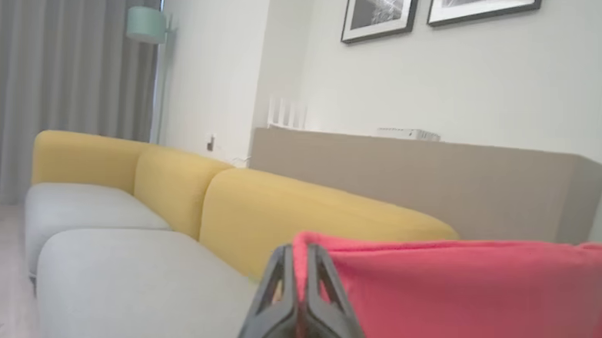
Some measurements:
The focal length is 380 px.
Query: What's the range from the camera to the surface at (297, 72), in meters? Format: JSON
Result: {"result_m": 2.18}
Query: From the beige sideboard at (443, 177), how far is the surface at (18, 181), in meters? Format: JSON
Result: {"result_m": 3.37}
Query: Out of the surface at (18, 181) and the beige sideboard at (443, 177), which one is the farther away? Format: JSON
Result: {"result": "surface at (18, 181)"}
